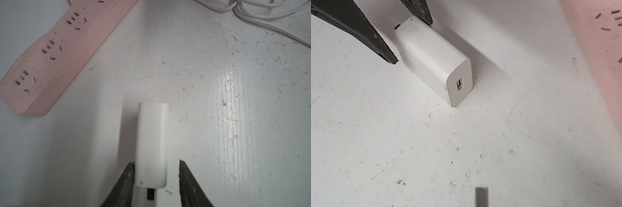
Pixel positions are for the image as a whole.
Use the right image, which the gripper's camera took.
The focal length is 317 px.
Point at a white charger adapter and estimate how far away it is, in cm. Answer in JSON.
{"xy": [441, 67], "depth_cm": 23.4}
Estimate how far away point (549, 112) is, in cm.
25.6
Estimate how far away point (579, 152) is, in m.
0.241
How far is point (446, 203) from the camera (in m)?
0.229
